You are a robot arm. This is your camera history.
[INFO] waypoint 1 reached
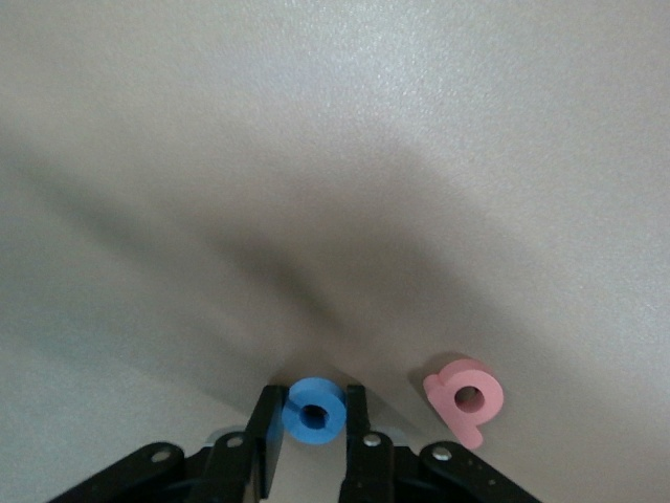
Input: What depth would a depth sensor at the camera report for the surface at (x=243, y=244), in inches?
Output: 5.5
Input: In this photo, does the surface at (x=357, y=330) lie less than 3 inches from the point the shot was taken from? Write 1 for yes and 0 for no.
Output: 0
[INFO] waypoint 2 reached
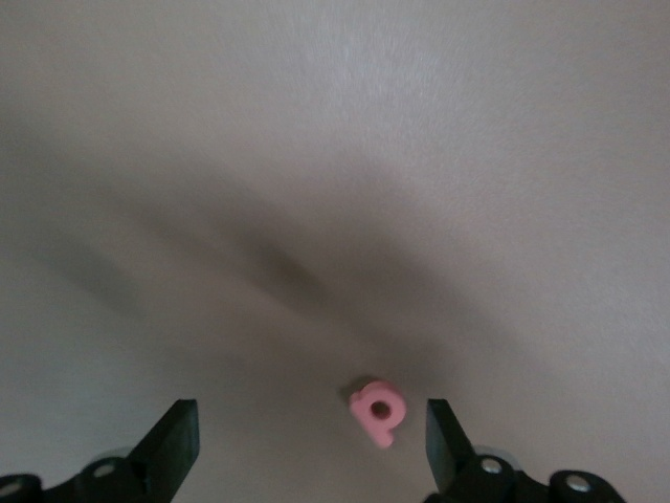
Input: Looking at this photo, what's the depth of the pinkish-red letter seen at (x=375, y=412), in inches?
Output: 8.3
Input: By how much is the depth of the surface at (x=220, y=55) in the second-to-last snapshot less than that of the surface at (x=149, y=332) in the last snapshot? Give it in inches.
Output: 3.3
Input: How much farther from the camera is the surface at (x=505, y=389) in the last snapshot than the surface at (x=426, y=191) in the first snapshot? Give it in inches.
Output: 2.9
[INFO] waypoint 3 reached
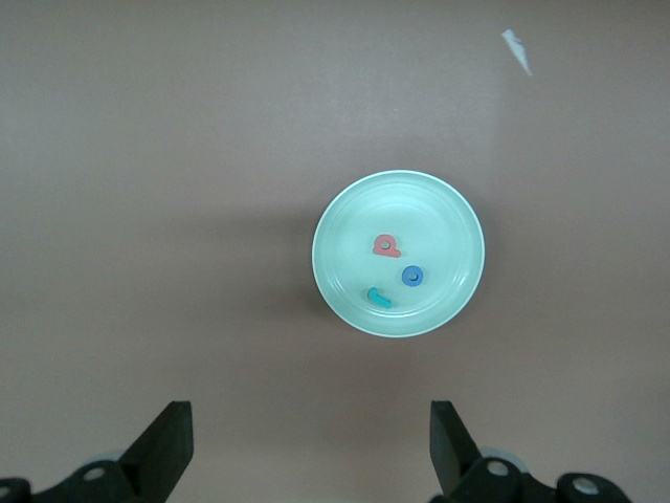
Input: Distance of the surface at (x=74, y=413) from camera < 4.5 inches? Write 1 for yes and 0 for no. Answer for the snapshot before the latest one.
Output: 0
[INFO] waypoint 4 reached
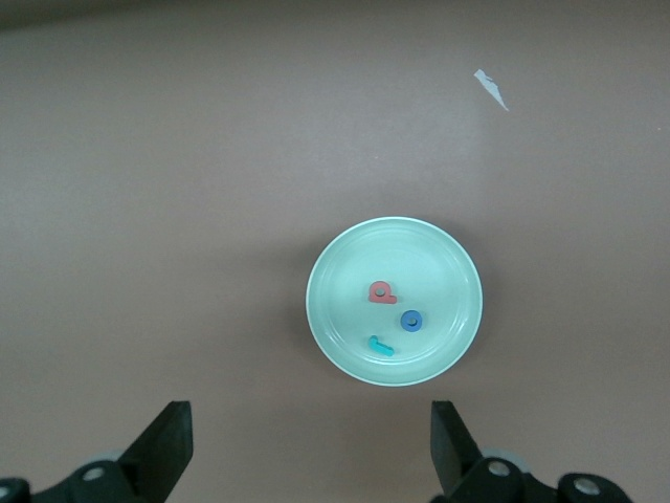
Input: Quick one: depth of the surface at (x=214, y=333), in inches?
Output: 19.9
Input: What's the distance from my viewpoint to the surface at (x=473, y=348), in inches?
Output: 19.1
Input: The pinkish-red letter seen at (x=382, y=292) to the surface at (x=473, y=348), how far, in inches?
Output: 5.1
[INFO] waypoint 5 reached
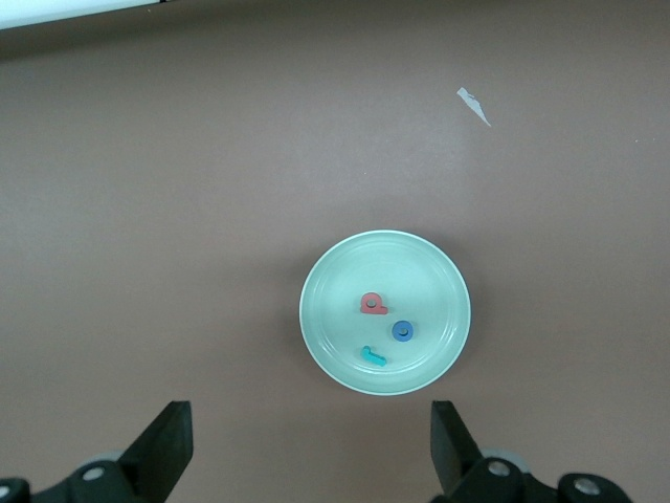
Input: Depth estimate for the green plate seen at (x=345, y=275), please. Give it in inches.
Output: 19.1
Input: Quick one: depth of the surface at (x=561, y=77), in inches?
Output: 17.6
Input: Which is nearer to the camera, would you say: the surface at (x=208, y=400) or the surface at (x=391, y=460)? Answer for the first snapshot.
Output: surface at (x=391, y=460)
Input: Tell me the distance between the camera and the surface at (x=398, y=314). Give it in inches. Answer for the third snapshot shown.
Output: 19.6
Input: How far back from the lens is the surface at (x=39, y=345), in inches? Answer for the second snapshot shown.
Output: 8.3
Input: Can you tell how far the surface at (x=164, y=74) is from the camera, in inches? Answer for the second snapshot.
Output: 6.9
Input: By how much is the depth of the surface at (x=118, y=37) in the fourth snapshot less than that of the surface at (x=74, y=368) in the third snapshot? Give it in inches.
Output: 3.3
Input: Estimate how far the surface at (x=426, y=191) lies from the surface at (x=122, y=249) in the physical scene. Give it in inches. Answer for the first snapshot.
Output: 4.2
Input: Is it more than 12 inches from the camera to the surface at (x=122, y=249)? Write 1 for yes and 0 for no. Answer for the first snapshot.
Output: 0
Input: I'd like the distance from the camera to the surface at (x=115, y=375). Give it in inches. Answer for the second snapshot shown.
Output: 8.4
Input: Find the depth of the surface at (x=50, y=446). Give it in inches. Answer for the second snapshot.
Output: 8.9
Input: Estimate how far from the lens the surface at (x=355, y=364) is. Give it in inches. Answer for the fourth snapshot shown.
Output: 18.9
